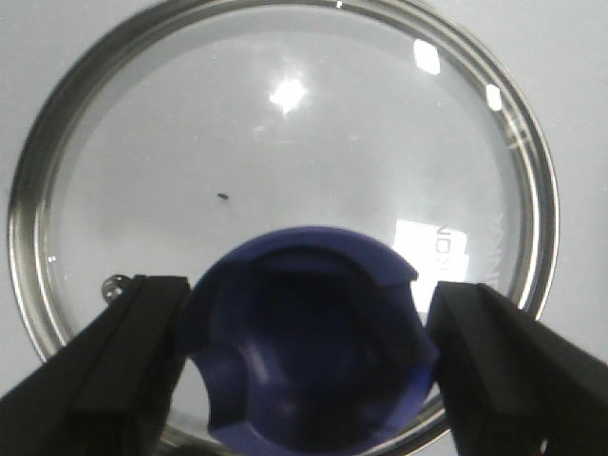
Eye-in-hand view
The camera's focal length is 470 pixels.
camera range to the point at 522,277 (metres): 0.165
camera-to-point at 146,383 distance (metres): 0.079
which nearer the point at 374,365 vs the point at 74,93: point at 374,365
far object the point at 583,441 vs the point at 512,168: point at 512,168
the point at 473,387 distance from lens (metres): 0.082
